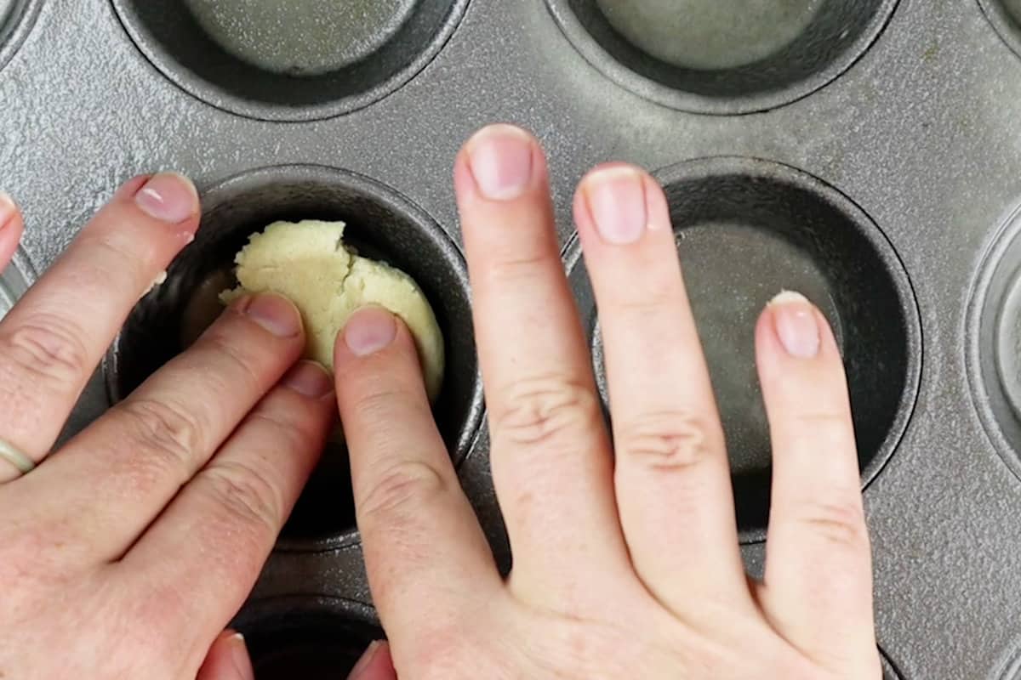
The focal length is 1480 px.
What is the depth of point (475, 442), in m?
0.270
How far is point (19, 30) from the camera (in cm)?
26.3
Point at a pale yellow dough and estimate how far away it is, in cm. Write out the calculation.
Location: (336, 287)
Edge pixels: (248, 243), (442, 344)
Span in pixels = √((442 − 248)² + (344 − 243)²) = 219 px
True span ≈ 4.1 cm
Depth = focal length × true span / span in pixels = 1480 × 4.1 / 219 = 27.7 cm
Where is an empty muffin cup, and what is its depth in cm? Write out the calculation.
Location: (770, 259)
Edge pixels: (709, 161), (874, 476)
Span in pixels = √((874 − 709)² + (476 − 161)²) = 356 px
True span ≈ 7.0 cm
Depth = focal length × true span / span in pixels = 1480 × 7.0 / 356 = 29.1 cm
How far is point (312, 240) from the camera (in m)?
0.273
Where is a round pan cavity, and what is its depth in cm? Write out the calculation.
Location: (373, 239)
Edge pixels: (196, 239), (481, 416)
Span in pixels = √((481 − 196)² + (416 − 239)²) = 335 px
True span ≈ 6.3 cm
Depth = focal length × true span / span in pixels = 1480 × 6.3 / 335 = 27.8 cm
